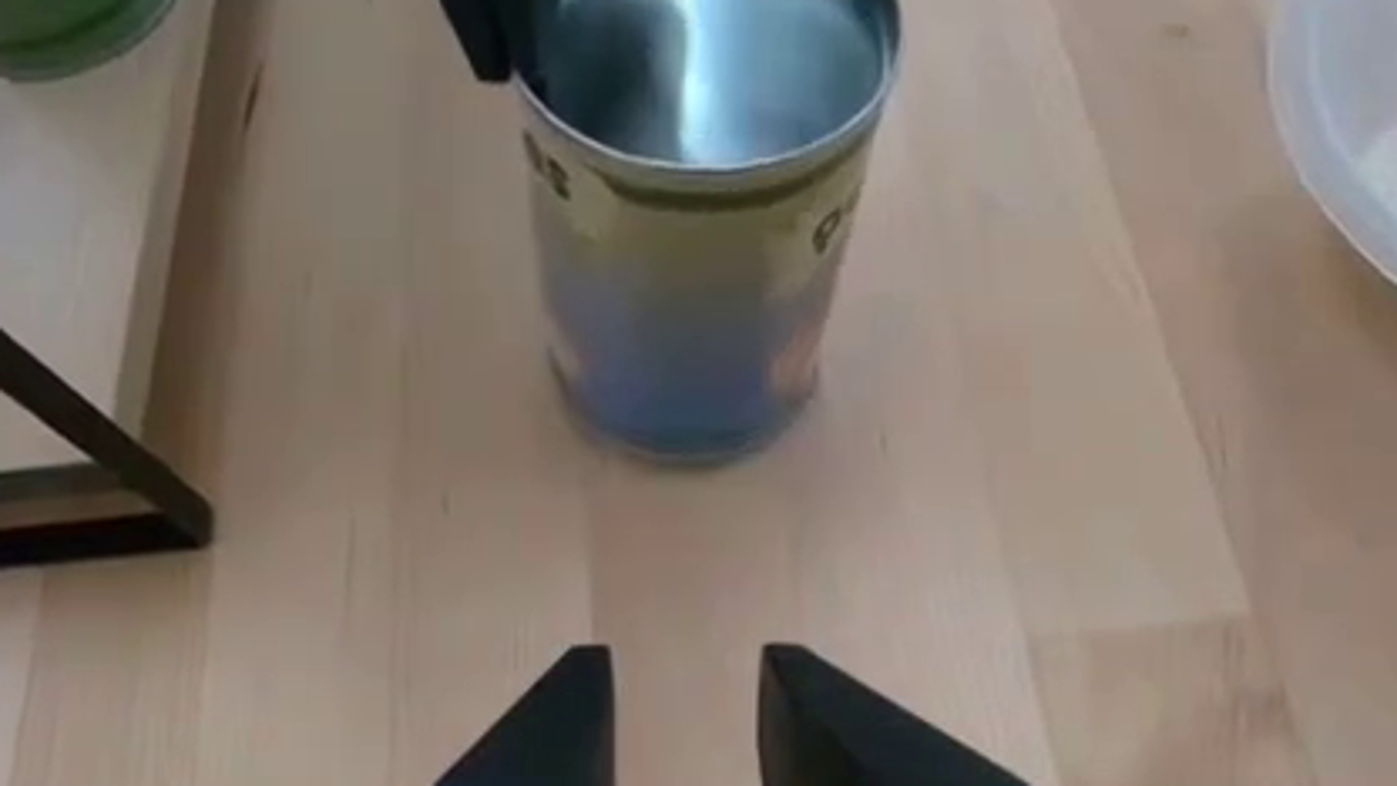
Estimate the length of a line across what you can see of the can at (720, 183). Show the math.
Actual size ~ 5.9 cm
Edge pixels: (526, 134), (851, 217)
Apparent size = sqrt((851 - 526)**2 + (217 - 134)**2) = 335 px
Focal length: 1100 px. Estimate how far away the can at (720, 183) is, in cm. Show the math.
Distance from the camera = focal length * actual size / apparent size = 1100 * 5.9 / 335 = 19.4 cm
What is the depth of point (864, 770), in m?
0.078
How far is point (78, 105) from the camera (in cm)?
28.5
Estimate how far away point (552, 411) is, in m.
0.276
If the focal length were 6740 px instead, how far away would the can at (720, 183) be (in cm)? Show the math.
Distance from the camera = focal length * actual size / apparent size = 6740 * 5.9 / 335 = 118.7 cm
